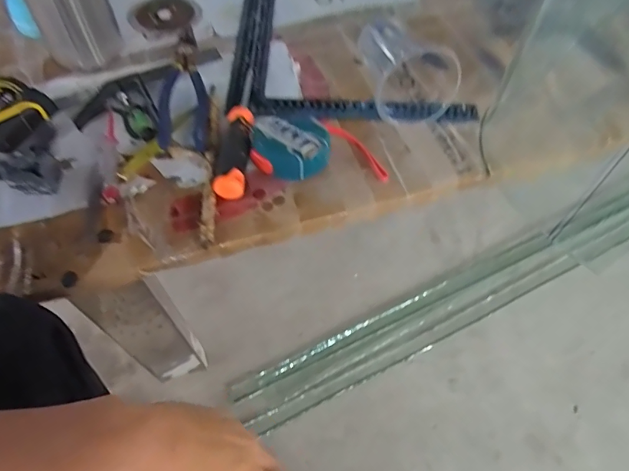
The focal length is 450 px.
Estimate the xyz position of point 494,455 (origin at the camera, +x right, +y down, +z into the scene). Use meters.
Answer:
(0.288, 0.351, 0.713)

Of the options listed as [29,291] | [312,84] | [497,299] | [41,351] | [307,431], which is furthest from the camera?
[497,299]

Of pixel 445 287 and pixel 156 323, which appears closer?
pixel 156 323

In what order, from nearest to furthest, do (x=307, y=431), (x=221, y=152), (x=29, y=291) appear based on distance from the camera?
(x=29, y=291) < (x=221, y=152) < (x=307, y=431)

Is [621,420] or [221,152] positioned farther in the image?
[621,420]

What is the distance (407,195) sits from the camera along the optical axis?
1.495 ft

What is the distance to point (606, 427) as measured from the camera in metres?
0.73

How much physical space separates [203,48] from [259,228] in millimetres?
268

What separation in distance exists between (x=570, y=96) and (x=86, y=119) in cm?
58.5

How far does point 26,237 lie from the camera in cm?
41.5

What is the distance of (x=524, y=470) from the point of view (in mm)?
699

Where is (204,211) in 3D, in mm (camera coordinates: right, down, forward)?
(-104, -23, 425)

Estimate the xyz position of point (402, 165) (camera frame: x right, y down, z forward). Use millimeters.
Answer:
(95, -76, 481)

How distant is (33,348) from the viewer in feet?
1.09

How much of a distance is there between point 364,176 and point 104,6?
1.208 ft

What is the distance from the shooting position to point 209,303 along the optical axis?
0.83 m

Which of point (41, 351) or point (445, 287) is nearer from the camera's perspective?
point (41, 351)

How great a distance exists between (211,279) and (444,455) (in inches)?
19.42

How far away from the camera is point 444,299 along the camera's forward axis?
845mm

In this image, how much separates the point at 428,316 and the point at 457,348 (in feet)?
0.24

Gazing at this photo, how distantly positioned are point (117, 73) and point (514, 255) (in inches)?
30.52

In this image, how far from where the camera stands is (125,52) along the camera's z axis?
0.57m

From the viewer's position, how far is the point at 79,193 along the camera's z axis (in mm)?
438
